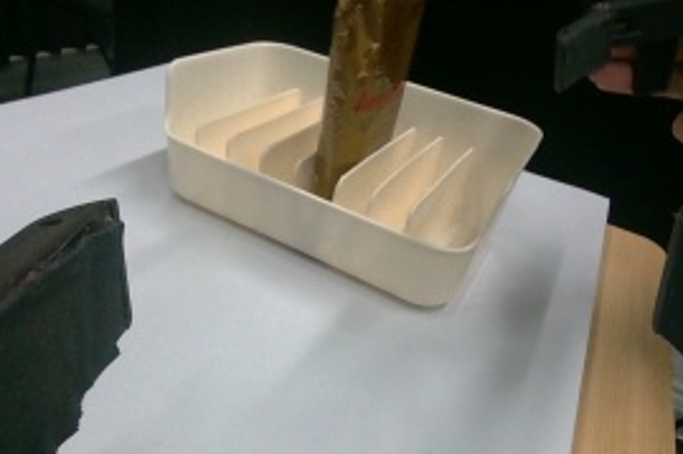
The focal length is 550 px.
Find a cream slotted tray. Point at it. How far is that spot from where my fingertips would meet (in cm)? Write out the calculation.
Where the fingertips would meet: pixel (390, 237), depth ≈ 11.2 cm
Cream slotted tray: pixel (397, 232), depth ≈ 30.2 cm
Forward = object depth − fingertip depth = 30.2 − 11.2 = 19.0 cm
Right of the fingertips ≈ 2.2 cm
Down from the fingertips ≈ 0.8 cm
Straight-line distance = √(forward² + right² + down²) = √(19.0² + 2.2² + 0.8²) = 19.1 cm
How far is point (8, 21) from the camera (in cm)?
213.9
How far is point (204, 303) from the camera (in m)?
0.302
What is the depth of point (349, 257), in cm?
32.9
